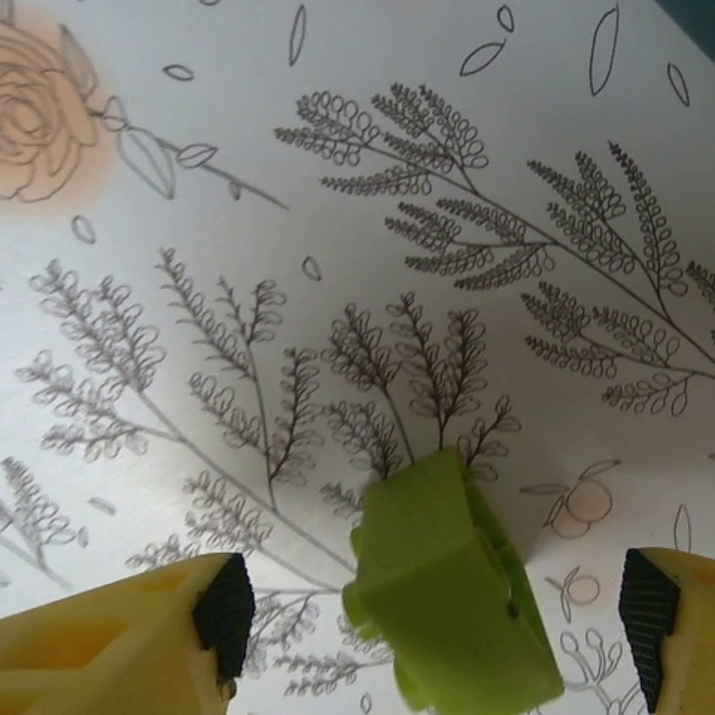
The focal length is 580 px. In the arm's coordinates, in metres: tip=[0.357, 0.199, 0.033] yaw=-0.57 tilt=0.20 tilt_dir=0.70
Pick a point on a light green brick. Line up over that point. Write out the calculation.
Light green brick: at (449, 589)
Going straight down, the gripper lands at: (437, 578)
Gap right in the picture ≈ 0.001 m
Gap up in the picture ≈ 0.006 m
Picture right, in the arm's axes = (cos(yaw), sin(yaw)) = (cos(-0.57), sin(-0.57)) = (0.842, -0.540)
Picture up, in the arm's axes = (-sin(yaw), cos(yaw)) = (0.540, 0.842)
Move = gap right × picture right + gap up × picture up = 0.001 × (0.842, -0.540) + 0.006 × (0.540, 0.842) = (0.004, 0.005) m
Goal = tip + move = (0.357, 0.199) + (0.004, 0.005) = (0.361, 0.204) m
Distance to move = √(0.004² + 0.005²) = 0.006 m
Lined up before the move (within 0.02 m)? 0.006 < 0.02, so yes
